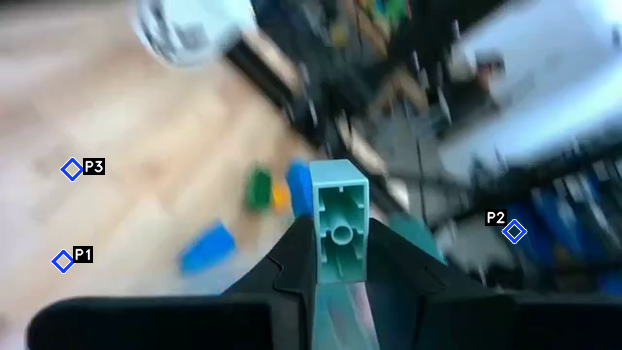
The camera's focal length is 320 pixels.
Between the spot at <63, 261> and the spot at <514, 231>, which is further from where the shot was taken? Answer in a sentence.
Of the spot at <514, 231> and the spot at <63, 261>, the one farther from the camera is the spot at <514, 231>.
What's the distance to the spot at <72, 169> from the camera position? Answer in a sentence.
Measured from the camera, the spot at <72, 169> is 30 cm away.
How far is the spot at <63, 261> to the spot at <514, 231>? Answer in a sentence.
The estimated distance from the spot at <514, 231> to the spot at <63, 261> is 490 cm.
